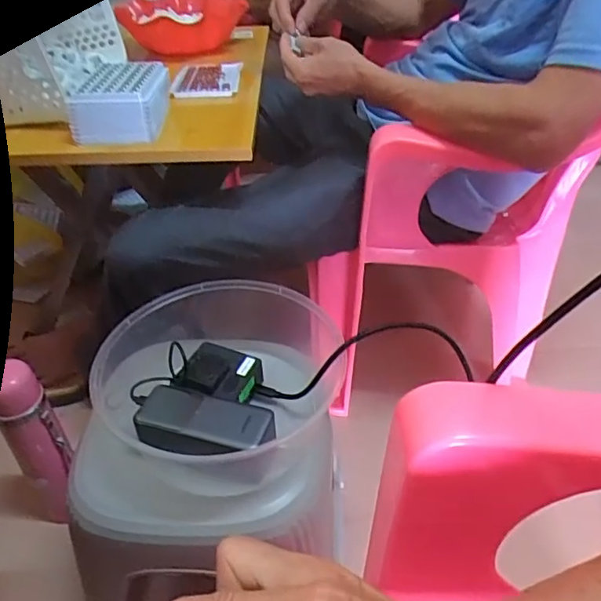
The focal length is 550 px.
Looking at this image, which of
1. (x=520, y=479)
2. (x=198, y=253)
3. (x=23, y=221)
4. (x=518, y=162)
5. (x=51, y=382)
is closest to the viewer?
(x=520, y=479)

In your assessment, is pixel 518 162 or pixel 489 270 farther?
pixel 489 270

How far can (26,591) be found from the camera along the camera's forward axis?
2.453 feet

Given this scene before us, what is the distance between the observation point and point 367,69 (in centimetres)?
67.5

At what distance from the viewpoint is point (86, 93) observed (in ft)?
2.059

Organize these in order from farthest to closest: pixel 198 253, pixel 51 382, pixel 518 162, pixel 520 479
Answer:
pixel 51 382, pixel 198 253, pixel 518 162, pixel 520 479

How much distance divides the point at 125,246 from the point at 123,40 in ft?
1.468

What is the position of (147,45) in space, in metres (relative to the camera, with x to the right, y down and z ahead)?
(-0.256, -0.429, 0.925)

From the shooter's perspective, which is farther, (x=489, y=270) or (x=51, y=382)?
(x=51, y=382)

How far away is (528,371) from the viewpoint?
101.2 cm

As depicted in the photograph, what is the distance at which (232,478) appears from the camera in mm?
518

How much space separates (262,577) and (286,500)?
0.284 meters

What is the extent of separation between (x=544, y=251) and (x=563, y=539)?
0.553m

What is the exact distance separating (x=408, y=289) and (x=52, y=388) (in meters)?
0.664

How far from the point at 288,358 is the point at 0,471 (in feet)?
1.788

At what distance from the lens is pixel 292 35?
763 mm

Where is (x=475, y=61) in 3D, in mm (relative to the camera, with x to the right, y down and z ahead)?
(223, -303, 700)

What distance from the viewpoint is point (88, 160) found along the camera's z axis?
0.646m

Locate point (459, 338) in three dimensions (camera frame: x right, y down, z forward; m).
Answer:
(0.303, 0.073, 1.053)

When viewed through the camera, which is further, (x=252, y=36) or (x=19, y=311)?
(x=19, y=311)

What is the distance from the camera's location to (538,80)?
1.957 feet

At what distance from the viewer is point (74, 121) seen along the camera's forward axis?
63.1 cm

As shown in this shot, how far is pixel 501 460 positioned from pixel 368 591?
12.3cm
